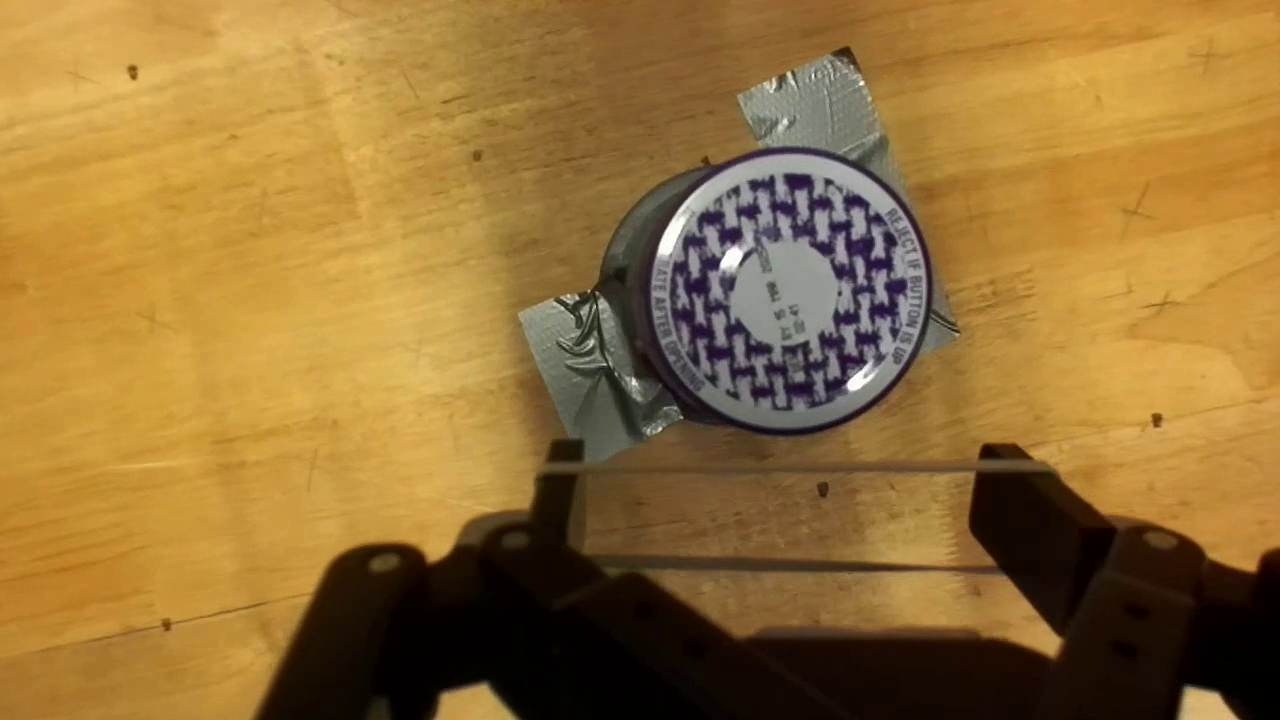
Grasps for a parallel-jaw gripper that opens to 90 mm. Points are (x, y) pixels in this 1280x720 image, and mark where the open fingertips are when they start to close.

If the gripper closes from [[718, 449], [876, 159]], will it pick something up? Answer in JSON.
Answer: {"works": true}

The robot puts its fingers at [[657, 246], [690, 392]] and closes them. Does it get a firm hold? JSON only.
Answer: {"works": false, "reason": "too_narrow"}

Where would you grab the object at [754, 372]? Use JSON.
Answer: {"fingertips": [[759, 456], [778, 123]]}

